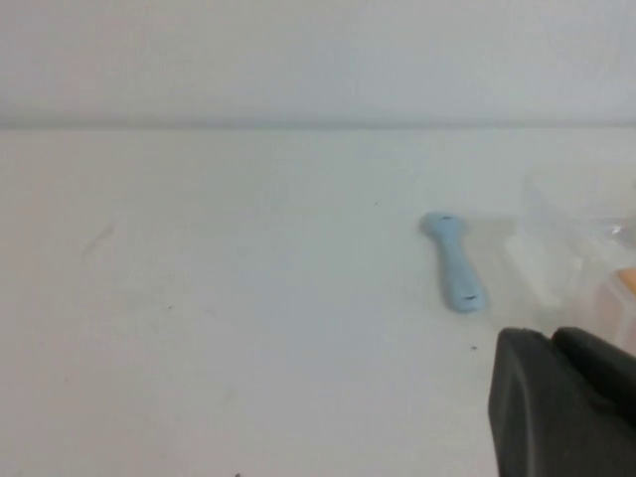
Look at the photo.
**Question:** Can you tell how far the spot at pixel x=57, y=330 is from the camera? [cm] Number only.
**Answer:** 41.8

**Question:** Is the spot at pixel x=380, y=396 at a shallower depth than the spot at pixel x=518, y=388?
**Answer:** no

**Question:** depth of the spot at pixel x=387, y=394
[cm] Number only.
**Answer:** 35.6

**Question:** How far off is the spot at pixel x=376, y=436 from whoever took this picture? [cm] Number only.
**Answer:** 32.8

